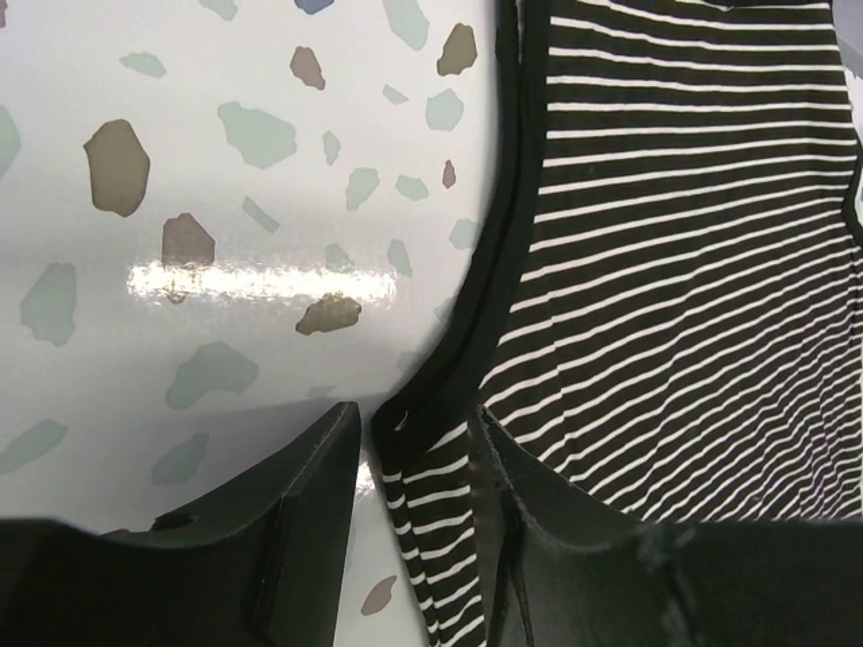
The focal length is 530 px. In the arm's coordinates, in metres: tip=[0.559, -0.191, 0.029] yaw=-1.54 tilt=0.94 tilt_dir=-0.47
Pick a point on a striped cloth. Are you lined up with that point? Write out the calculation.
Striped cloth: at (676, 363)
Going straight down, the gripper lands at: (392, 408)
Error right in the image ~ 0.155 m
Error up in the image ~ 0.003 m
Image right, in the arm's axes = (cos(yaw), sin(yaw)) = (cos(-1.54), sin(-1.54)) = (0.031, -1.000)
Image up, in the arm's axes = (-sin(yaw), cos(yaw)) = (1.000, 0.031)
Move = error right * image right + error up * image up = 0.155 * (0.031, -1.000) + 0.003 * (1.000, 0.031) = (0.008, -0.155) m
Target = tip + move = (0.559, -0.191) + (0.008, -0.155) = (0.567, -0.346) m
Length of the move = sqrt(0.008**2 + (-0.155)**2) = 0.155 m
Lined up (within 0.02 m)? 0.155 >= 0.02, so no
